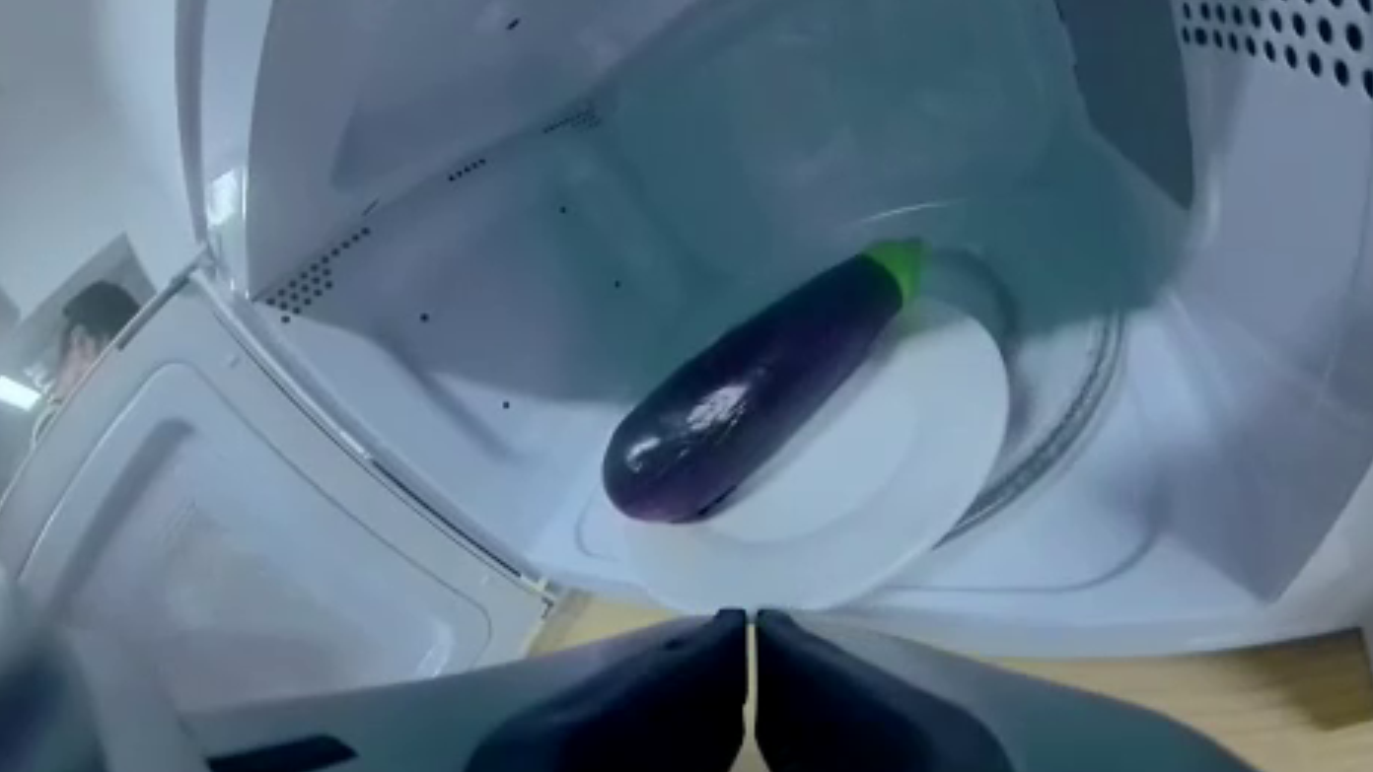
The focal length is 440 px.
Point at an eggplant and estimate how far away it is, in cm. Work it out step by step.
Position in the image: (750, 394)
Opposite edges: (726, 334), (810, 418)
Size in the image = √((810 - 726)² + (418 - 334)²) = 119 px
Physical size ≈ 4.3 cm
Depth = focal length × physical size / size in the image = 440 × 4.3 / 119 = 15.9 cm
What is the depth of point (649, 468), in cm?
15.3
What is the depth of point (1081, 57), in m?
0.13
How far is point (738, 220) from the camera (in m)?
0.32
